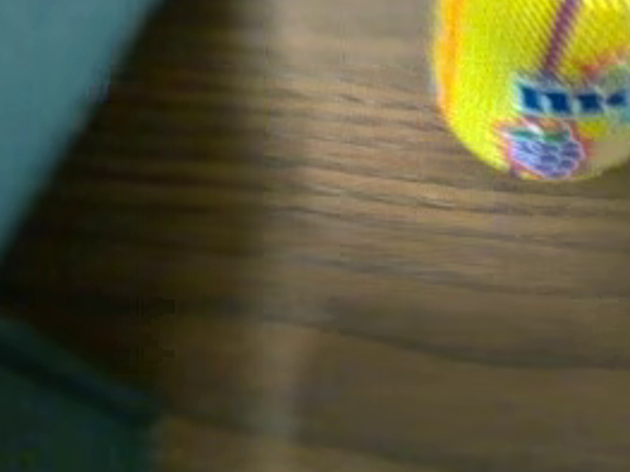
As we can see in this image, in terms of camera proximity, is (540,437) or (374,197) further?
(374,197)

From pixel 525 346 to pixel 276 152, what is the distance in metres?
0.08

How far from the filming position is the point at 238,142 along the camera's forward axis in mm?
196

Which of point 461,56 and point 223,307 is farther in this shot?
point 223,307

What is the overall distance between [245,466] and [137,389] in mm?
30

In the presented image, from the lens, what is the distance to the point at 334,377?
172mm

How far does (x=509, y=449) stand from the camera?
0.16 meters

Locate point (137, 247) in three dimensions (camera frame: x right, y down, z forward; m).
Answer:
(-0.041, 0.003, 0.189)

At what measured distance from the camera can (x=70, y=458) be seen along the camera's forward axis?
0.446 feet

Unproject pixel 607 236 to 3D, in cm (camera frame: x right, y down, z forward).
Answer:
(6.9, 0.0, 17.6)

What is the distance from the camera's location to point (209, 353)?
0.18 m

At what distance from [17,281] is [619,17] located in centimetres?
14.3

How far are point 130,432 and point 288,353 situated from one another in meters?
0.04

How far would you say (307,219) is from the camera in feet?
0.61

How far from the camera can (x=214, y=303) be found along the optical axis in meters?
0.18

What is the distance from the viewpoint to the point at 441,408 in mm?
167

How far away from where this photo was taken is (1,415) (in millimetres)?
115

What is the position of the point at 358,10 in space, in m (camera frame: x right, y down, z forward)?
(0.012, -0.059, 0.205)

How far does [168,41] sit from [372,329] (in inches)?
3.66
